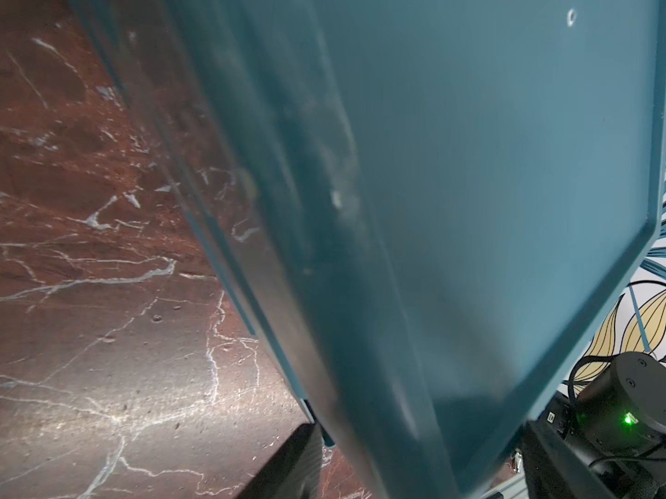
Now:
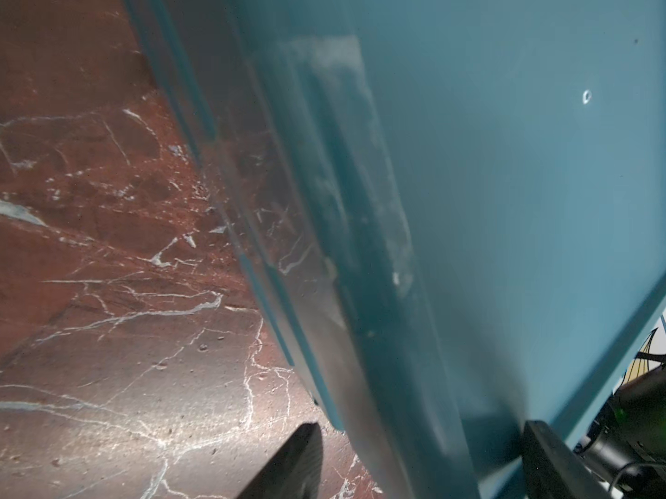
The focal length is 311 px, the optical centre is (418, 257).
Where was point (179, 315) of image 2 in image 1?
[125, 283]
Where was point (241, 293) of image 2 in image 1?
[197, 259]
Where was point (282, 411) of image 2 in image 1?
[250, 382]
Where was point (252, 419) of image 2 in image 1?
[218, 392]
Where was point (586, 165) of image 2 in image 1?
[569, 101]
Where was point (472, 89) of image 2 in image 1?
out of view
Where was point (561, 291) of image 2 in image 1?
[538, 240]
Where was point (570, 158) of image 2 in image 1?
[553, 89]
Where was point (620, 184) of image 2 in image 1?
[602, 128]
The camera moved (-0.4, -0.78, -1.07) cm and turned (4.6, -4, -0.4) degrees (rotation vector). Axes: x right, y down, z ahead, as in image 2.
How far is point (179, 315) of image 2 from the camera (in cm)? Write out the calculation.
Match in image 1: (125, 283)
Lens distortion: small
Without the rotation = (125, 283) rotated by (-4.6, 4, 0.4) degrees = (161, 304)
Parallax in x = 161 − 179 = -18 px
Pixels from centre = 161 − 418 = -257 px
Depth = (focal length × move right − pixels from centre × move ahead) ÷ parallax = (311 × (-0.4) − (-257) × (-1.07)) ÷ (-18) = (-124.4 − 274.99) ÷ (-18) = -399.39 ÷ (-18) = 22.2 cm
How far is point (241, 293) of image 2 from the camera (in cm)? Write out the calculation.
Match in image 1: (197, 259)
Lens distortion: small
Without the rotation = (197, 259) rotated by (-4.6, 4, 0.4) degrees = (227, 282)
Parallax in x = 227 − 241 = -14 px
Pixels from centre = 227 − 418 = -191 px
Depth = (focal length × move right − pixels from centre × move ahead) ÷ parallax = (311 × (-0.4) − (-191) × (-1.07)) ÷ (-14) = (-124.4 − 204.37) ÷ (-14) = -328.77 ÷ (-14) = 23.5 cm
